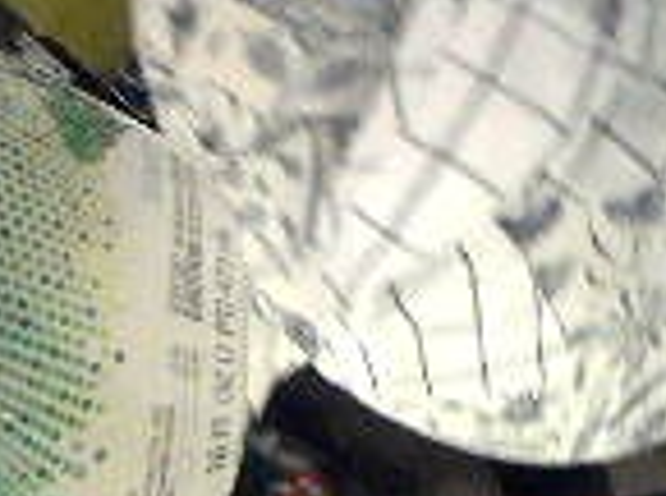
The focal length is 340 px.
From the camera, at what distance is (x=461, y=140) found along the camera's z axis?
207mm

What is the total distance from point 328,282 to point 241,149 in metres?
0.137

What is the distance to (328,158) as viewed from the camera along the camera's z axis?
0.930 feet

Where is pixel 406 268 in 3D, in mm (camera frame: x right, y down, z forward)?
(48, 13, 232)

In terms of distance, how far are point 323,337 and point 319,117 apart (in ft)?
0.675

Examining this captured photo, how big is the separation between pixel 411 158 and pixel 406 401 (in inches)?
10.34

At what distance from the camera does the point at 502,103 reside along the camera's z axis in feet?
0.656

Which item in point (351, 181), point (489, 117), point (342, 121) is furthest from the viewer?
point (342, 121)

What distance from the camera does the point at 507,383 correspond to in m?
0.316

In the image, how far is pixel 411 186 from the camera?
0.706 ft

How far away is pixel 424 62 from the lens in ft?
0.688

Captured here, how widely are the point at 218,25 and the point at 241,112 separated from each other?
0.253 ft

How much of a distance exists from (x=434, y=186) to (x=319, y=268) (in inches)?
4.08

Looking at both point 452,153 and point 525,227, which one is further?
point 525,227

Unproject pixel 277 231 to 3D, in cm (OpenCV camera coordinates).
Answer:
(-4.9, -1.5, 31.3)

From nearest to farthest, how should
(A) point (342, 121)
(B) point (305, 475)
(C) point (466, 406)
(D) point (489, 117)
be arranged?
(D) point (489, 117) < (A) point (342, 121) < (C) point (466, 406) < (B) point (305, 475)

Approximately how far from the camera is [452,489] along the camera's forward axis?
57.78 inches

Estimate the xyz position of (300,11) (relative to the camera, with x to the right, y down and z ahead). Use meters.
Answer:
(-0.013, -0.182, 0.242)

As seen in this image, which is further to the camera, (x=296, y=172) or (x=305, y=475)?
(x=305, y=475)

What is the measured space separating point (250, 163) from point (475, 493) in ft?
6.198

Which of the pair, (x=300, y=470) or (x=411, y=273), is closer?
(x=411, y=273)

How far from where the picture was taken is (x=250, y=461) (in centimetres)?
118.0

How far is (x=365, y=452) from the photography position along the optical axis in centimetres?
146.5
